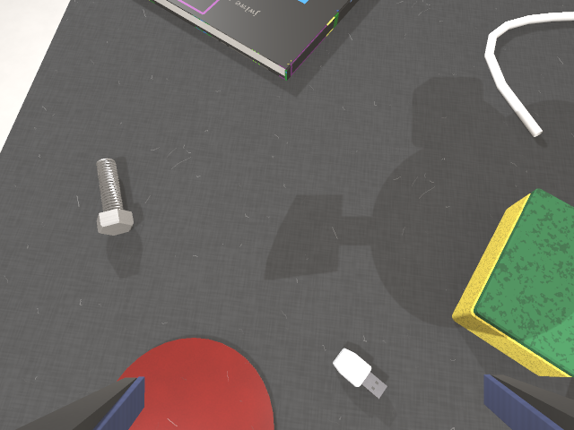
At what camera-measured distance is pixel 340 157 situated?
0.879 feet

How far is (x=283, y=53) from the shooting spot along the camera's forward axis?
0.285 meters

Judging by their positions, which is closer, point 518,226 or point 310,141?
point 518,226

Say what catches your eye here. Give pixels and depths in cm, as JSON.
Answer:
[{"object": "sponge", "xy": [526, 287], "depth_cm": 20.4}, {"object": "plug", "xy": [358, 373], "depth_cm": 20.7}, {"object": "coaster", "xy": [200, 389], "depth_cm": 20.8}, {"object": "bolt", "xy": [111, 201], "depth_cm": 23.6}]

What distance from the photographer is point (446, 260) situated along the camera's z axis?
243mm

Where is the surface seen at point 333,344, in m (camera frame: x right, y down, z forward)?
(0.027, 0.075, 0.222)

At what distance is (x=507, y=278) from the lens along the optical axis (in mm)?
205

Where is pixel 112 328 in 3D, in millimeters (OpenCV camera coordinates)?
(-101, 66, 222)

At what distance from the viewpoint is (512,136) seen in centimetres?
27.8

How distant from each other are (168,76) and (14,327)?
195 mm

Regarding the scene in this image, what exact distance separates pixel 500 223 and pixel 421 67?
0.445 ft

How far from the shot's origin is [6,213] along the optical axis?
0.807 ft

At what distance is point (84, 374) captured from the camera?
213mm

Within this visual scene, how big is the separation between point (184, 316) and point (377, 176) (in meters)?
0.155

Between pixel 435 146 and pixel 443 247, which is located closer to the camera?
pixel 443 247

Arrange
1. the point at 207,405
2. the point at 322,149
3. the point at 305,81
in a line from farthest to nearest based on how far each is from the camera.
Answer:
the point at 305,81
the point at 322,149
the point at 207,405

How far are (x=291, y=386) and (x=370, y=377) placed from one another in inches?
1.73

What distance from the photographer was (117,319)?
0.735ft
